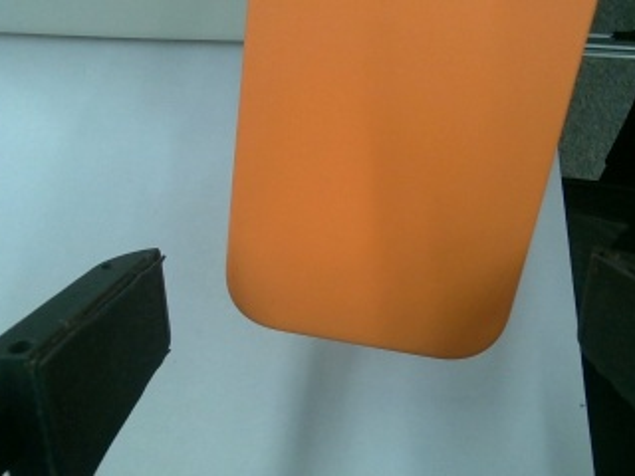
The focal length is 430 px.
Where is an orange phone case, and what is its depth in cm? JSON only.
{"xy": [405, 100], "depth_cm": 9.0}
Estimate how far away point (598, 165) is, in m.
1.071
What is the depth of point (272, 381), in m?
0.176
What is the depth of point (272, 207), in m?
0.099
